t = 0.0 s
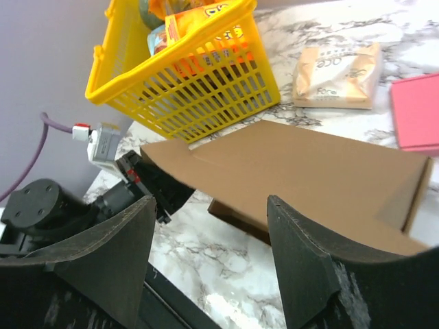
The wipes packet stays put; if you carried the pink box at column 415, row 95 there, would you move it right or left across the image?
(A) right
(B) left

B

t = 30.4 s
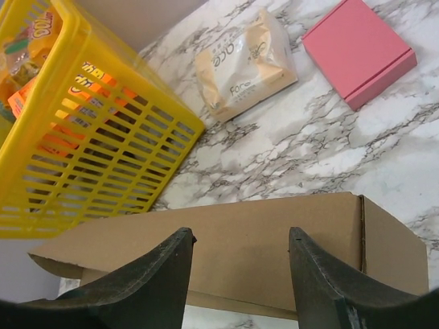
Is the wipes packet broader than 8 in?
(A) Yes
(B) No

B

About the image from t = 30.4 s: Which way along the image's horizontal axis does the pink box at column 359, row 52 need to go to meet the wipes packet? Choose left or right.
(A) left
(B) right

A

